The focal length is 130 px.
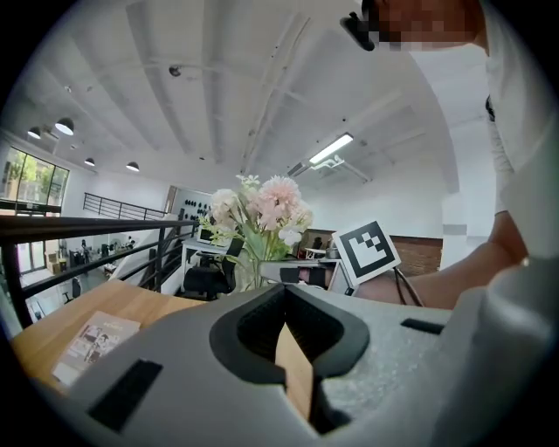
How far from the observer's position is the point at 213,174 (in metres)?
5.388

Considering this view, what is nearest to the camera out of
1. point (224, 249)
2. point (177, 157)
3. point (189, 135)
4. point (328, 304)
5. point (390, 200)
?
point (328, 304)

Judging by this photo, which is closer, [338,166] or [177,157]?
[338,166]

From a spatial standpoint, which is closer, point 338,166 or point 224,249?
point 224,249

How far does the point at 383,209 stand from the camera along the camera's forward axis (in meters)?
2.588

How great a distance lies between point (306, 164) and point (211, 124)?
107.50 inches

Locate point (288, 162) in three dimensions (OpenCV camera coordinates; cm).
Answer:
(25.4, -200.9, 421.5)

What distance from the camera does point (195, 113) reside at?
2442 mm

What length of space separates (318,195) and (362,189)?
6.101 ft

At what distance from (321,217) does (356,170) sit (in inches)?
84.02

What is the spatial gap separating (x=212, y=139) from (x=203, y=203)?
361.3 cm

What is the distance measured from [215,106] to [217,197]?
361.4 centimetres

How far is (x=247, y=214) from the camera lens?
196mm

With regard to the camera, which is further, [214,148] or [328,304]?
[214,148]

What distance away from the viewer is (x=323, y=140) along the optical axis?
9.106 ft

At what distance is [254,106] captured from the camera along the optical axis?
221.8cm

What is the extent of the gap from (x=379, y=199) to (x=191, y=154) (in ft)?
23.127

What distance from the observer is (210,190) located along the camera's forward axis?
5523mm

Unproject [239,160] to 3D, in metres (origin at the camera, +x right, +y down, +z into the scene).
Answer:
(-1.613, -2.427, 4.743)

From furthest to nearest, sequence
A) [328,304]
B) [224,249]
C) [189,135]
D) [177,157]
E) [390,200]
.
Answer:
[177,157]
[189,135]
[390,200]
[224,249]
[328,304]

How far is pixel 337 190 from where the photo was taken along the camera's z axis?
157.55 inches

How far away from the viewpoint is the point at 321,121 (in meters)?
2.259

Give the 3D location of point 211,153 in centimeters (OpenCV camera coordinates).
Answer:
(-269.5, -269.3, 444.6)
